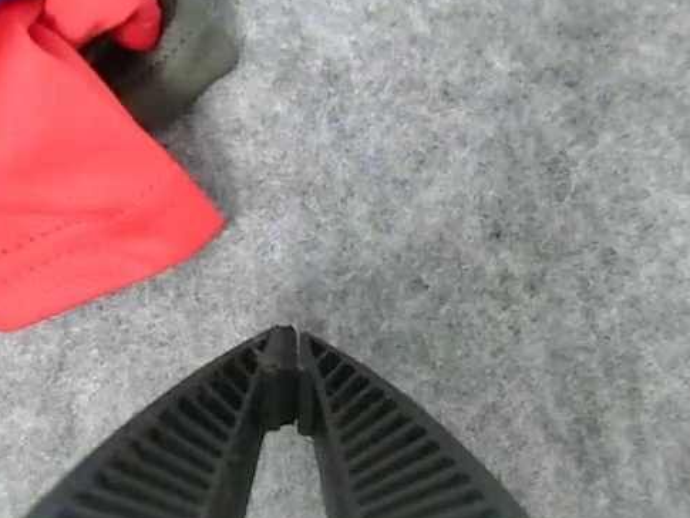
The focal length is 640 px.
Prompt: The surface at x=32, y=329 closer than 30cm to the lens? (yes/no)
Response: yes

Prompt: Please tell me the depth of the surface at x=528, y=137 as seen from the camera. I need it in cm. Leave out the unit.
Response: 14.0

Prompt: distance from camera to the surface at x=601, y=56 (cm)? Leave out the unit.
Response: 14.1

